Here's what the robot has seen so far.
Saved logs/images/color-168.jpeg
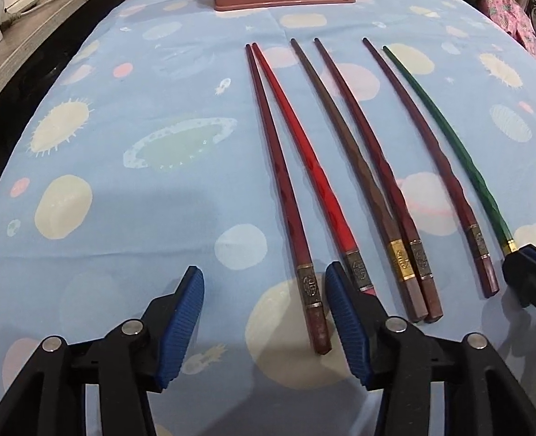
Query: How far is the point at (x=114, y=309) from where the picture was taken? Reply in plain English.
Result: In camera coordinates, the point at (x=114, y=309) has a depth of 0.120 meters.
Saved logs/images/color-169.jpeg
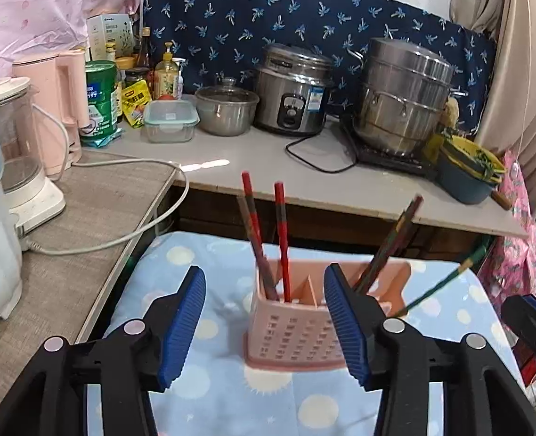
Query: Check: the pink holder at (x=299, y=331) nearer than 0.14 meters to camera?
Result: No.
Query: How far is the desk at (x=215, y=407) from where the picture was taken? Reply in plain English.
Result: From the look of it, the desk at (x=215, y=407) is 0.284 meters from the camera.
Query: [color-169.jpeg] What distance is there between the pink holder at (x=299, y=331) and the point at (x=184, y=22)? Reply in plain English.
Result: Going straight from the pink holder at (x=299, y=331) to the point at (x=184, y=22) covers 1.090 meters.
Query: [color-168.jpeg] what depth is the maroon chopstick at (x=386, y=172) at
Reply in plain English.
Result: The maroon chopstick at (x=386, y=172) is at a depth of 0.149 meters.
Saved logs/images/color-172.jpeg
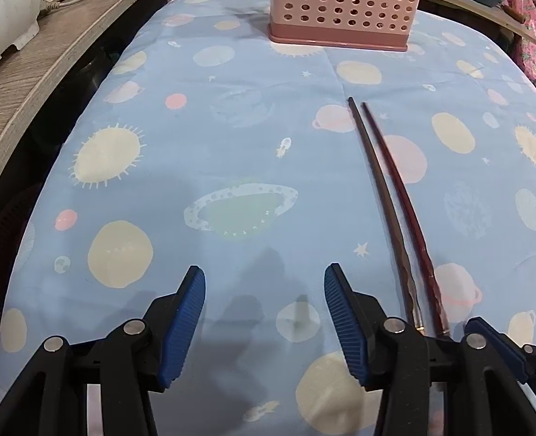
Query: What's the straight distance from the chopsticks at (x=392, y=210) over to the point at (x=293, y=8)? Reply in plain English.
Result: The direct distance between the chopsticks at (x=392, y=210) and the point at (x=293, y=8) works out to 0.241 meters.
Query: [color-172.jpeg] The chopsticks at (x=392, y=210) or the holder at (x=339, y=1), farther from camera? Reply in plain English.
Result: Measured from the camera, the farther of the chopsticks at (x=392, y=210) and the holder at (x=339, y=1) is the holder.
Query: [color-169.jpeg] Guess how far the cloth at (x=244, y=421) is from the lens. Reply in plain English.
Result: From where the picture was taken, the cloth at (x=244, y=421) is about 0.275 meters away.
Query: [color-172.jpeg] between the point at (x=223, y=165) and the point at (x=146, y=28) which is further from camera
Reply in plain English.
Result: Of the point at (x=223, y=165) and the point at (x=146, y=28), the one with the larger depth is the point at (x=146, y=28).
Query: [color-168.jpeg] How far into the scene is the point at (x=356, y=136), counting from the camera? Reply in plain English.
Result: The point at (x=356, y=136) has a depth from the camera of 0.166 meters.
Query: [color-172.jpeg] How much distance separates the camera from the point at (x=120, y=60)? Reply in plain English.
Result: The point at (x=120, y=60) has a depth from the camera of 0.279 meters.
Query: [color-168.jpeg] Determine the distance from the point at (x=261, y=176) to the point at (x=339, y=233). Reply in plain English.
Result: A string stretched from the point at (x=261, y=176) to the point at (x=339, y=233) would measure 0.052 meters.
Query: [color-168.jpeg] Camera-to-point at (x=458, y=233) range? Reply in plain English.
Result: The z-distance from the camera to the point at (x=458, y=233) is 0.132 meters.
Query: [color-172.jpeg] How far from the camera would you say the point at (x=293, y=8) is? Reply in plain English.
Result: The point at (x=293, y=8) lies at roughly 0.258 meters from the camera.
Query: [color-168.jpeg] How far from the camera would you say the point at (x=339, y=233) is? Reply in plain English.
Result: Seen from the camera, the point at (x=339, y=233) lies at a depth of 0.133 meters.
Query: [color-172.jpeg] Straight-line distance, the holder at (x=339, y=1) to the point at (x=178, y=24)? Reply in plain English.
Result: Measured point to point, the holder at (x=339, y=1) and the point at (x=178, y=24) are 0.218 meters apart.
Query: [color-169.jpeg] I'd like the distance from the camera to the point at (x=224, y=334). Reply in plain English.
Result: The point at (x=224, y=334) lies at roughly 0.368 meters from the camera.
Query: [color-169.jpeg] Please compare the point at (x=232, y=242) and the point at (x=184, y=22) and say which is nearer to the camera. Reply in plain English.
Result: Of the point at (x=232, y=242) and the point at (x=184, y=22), the one in front from the camera's view is the point at (x=232, y=242).
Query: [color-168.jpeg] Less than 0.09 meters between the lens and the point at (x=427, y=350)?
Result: Yes.
